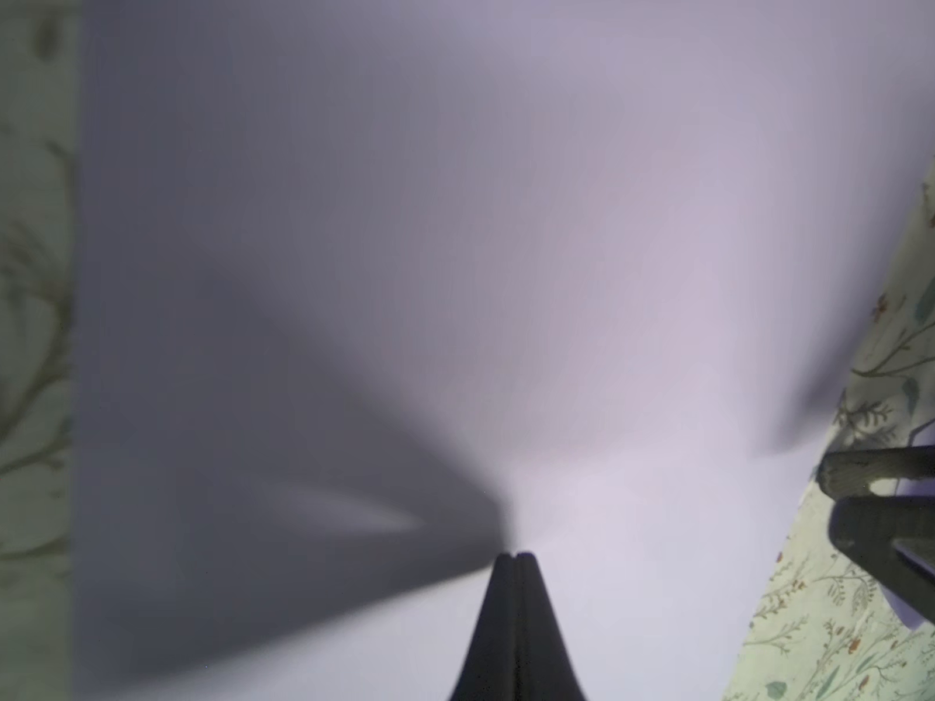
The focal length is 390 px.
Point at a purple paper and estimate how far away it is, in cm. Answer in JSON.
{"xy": [498, 243], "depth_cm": 7.6}
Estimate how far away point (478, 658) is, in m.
0.07
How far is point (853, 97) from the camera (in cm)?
9.8
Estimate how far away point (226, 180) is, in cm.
5.9
